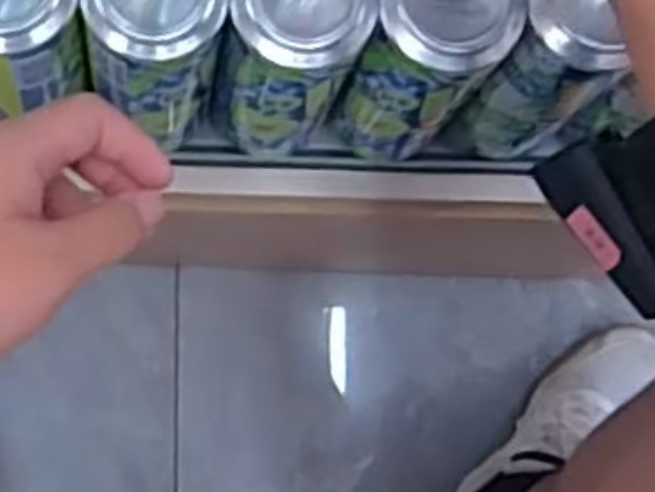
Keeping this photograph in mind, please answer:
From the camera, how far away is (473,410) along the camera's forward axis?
967mm

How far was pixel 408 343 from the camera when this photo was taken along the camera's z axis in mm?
975

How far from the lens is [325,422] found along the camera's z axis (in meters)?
0.94

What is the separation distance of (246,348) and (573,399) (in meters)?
0.27

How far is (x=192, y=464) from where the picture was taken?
91.7cm

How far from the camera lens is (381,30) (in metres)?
0.52

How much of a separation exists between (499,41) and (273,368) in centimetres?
47.8

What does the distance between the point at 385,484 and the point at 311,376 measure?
4.35 inches

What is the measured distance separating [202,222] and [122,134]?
528mm

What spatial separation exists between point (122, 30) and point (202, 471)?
51.0 centimetres

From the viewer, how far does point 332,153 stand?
2.175ft

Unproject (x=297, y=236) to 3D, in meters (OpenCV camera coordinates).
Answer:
(-0.027, -0.008, 0.956)

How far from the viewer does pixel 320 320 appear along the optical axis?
3.108ft

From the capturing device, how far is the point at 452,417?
0.96 meters

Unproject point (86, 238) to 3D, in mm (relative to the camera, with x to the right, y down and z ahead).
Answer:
(-81, -3, 367)

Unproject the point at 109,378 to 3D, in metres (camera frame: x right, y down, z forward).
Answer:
(-0.184, 0.112, 0.916)

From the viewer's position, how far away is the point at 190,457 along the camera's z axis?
917 millimetres

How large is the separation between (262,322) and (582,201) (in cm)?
53.6
